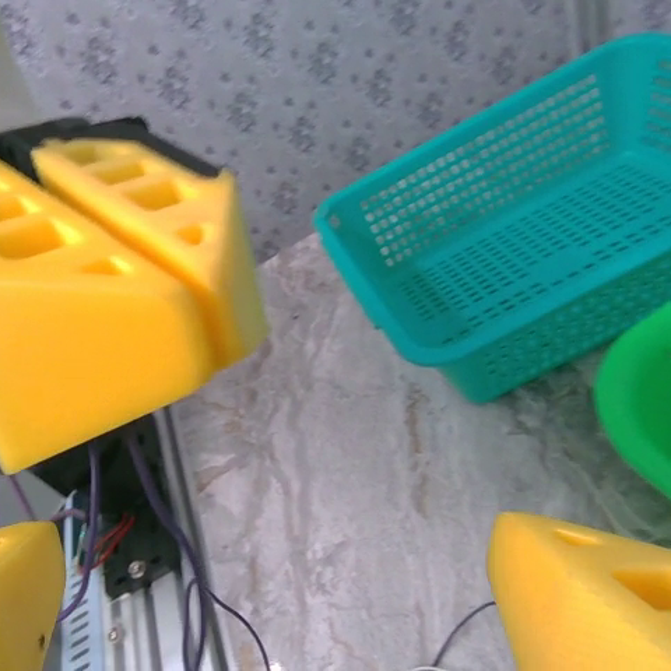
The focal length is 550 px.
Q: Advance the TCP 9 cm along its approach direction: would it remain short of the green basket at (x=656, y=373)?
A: yes
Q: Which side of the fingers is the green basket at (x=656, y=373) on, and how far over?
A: 21.4 cm right
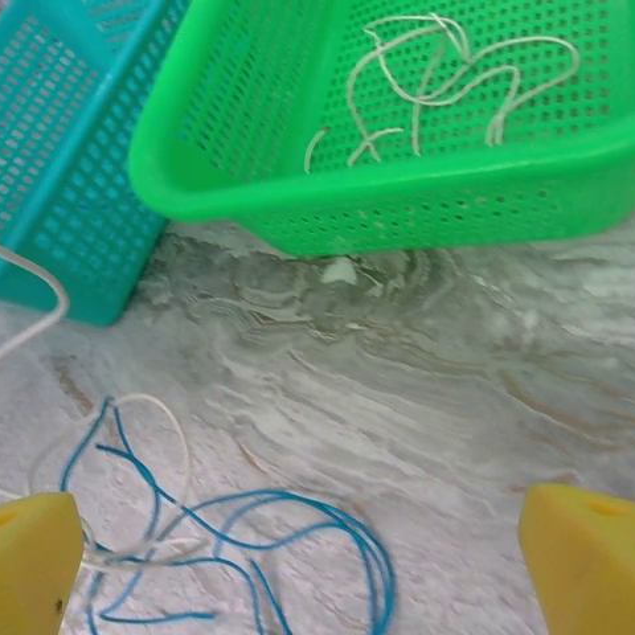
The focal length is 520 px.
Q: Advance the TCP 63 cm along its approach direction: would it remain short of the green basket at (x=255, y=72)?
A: no
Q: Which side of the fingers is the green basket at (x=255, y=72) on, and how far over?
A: 2.4 cm left
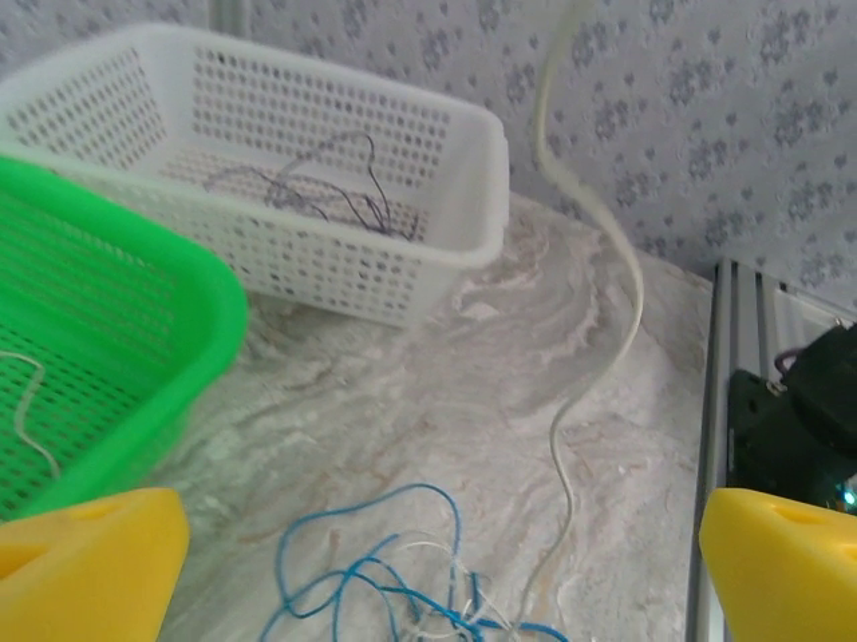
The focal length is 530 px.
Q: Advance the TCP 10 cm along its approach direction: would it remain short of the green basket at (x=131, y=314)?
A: yes
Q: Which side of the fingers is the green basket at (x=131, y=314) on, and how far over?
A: 18.4 cm left
